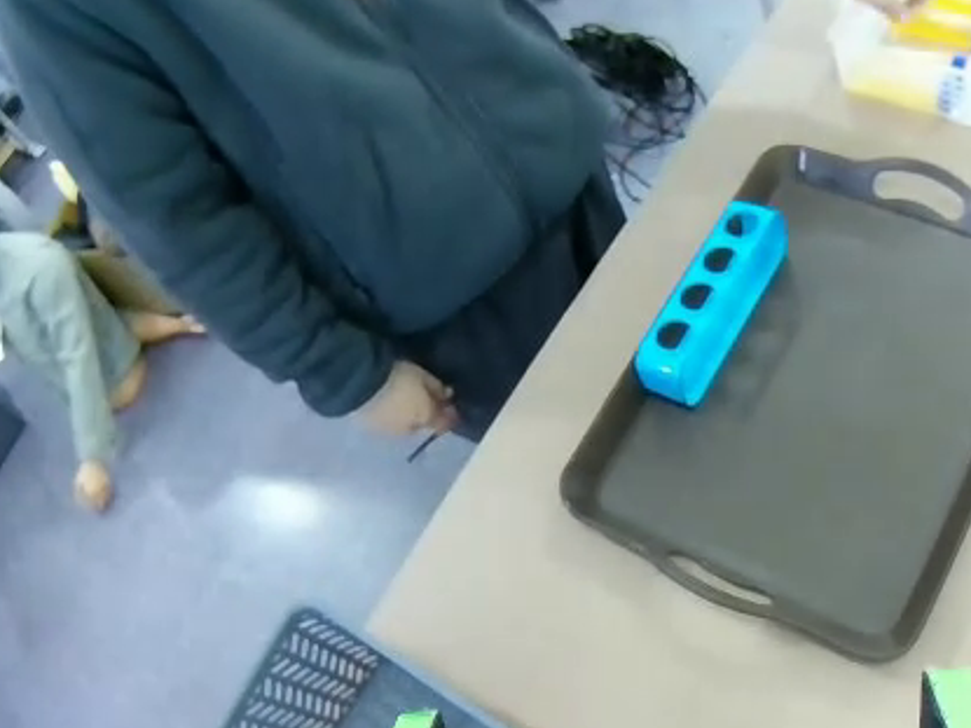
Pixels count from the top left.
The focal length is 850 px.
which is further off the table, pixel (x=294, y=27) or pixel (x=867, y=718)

pixel (x=294, y=27)

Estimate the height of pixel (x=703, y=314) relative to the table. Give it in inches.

about 2.4 in

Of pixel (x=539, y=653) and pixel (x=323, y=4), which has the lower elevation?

pixel (x=539, y=653)

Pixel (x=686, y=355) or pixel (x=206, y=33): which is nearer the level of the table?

pixel (x=686, y=355)

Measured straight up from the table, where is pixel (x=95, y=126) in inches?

about 13.5 in

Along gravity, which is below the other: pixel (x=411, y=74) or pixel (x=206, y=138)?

pixel (x=411, y=74)

